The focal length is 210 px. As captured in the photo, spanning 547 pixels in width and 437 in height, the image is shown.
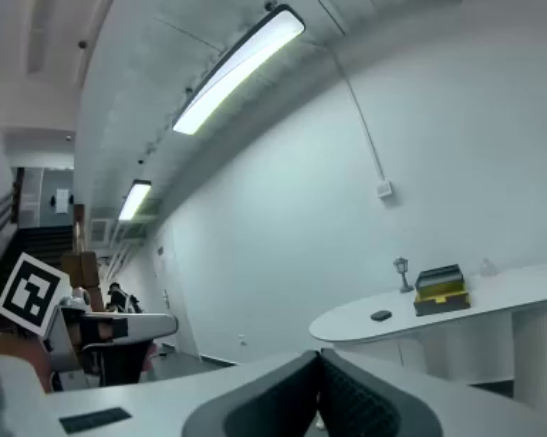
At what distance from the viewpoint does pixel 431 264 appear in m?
0.93

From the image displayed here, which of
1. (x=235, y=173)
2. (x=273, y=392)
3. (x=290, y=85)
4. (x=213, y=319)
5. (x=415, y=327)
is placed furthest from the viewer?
(x=213, y=319)

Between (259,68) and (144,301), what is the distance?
5.51m

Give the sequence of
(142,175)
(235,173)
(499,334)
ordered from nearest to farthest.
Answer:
(499,334), (235,173), (142,175)

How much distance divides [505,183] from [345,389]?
1.27 m

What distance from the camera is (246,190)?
202.3 cm

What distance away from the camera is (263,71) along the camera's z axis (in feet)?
5.67

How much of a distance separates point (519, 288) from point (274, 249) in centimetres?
157.5

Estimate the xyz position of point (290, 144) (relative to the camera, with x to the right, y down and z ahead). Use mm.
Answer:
(120, -587, 1669)

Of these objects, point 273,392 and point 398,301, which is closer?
point 273,392

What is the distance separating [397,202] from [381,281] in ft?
1.60

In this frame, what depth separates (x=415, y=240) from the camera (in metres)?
1.00

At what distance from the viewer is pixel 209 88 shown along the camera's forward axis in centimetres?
138.5

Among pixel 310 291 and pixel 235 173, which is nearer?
pixel 310 291

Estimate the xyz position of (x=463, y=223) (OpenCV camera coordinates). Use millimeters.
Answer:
(955, -1, 819)

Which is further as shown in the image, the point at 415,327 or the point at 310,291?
the point at 310,291

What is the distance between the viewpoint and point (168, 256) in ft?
11.46

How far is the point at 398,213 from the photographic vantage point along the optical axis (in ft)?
3.53

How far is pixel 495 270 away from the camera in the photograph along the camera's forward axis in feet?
2.06

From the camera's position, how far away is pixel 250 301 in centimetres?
197.4

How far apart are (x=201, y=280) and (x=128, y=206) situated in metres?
1.39

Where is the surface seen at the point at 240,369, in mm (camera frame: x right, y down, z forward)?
(-17, 64, 81)

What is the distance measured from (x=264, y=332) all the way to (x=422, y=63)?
241.9 centimetres
